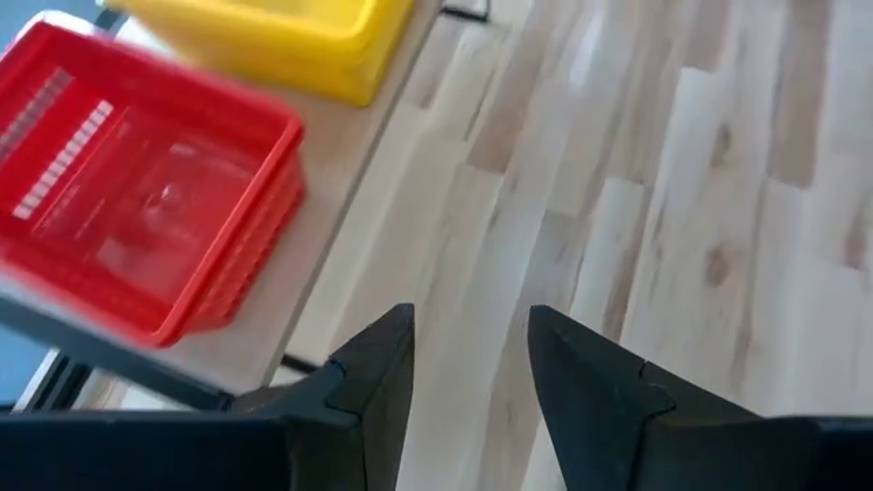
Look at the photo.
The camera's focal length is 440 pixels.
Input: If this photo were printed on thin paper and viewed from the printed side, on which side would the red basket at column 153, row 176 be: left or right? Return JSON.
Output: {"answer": "left"}
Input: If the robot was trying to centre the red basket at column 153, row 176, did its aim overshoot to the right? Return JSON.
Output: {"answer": "yes"}
